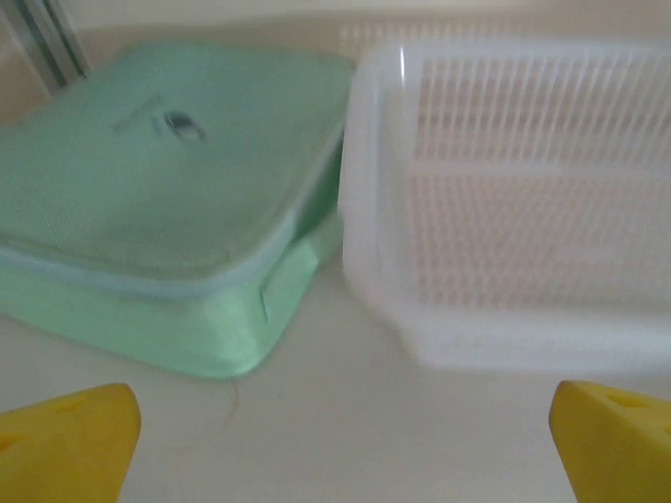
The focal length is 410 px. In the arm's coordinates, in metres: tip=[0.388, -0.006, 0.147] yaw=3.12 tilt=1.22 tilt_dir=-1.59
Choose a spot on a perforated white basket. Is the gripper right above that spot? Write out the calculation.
Perforated white basket: pixel (506, 183)
Where the gripper would land: below the picture
Offset right in the picture ≈ 0.140 m
Offset up in the picture ≈ 0.243 m
Picture right, in the arm's axes = (cos(yaw), sin(yaw)) = (cos(3.12), sin(3.12)) = (-1.000, 0.022)
Picture up, in the arm's axes = (-sin(yaw), cos(yaw)) = (-0.022, -1.000)
Move = offset right × picture right + offset up × picture up = 0.140 × (-1.000, 0.022) + 0.243 × (-0.022, -1.000) = (-0.145, -0.240) m
Goal = tip + move = (0.388, -0.006) + (-0.145, -0.240) = (0.243, -0.246) m
Length of the move = √((-0.145)² + (-0.240)²) = 0.280 m
Lined up (within 0.02 m)? 0.280 ≥ 0.02, so no
